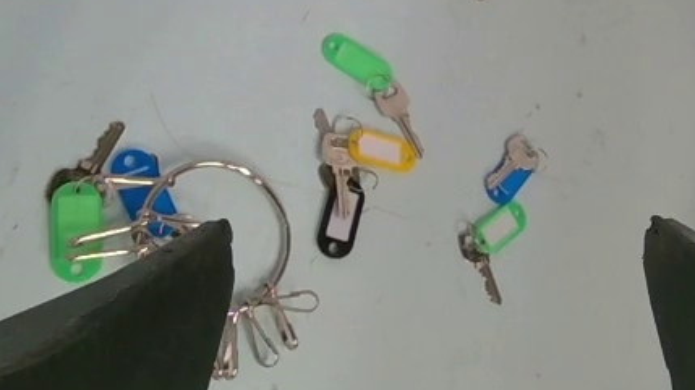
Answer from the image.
1. After releasing the green-tagged key located at [357, 59], which way in the camera image should the wrist move to get to the blue-capped key located at [135, 162], right or left?
left
2. Listing them left to right as the camera sees them, which should I name first, the yellow-tagged key located at [379, 151] or the green-capped key located at [73, 230]?
the green-capped key
3. If detections are sorted by top-left-origin y in ascending order, which comes first, the blue-capped key located at [135, 162] or the green-capped key located at [73, 230]?
the blue-capped key
4. Which of the black-tagged key located at [337, 220] or the green-capped key located at [73, 230] would a right-to-left scan of the image pass over second?
the green-capped key
5. Which direction in the camera image, left or right, would you advise sending the gripper so it ends up nearer the green-tagged key located at [357, 59]?
left
6. If you average the pixel positions of the blue-capped key located at [135, 162] and the black-tagged key located at [337, 220], is the result to the right or left of the black-tagged key located at [337, 220]?
left
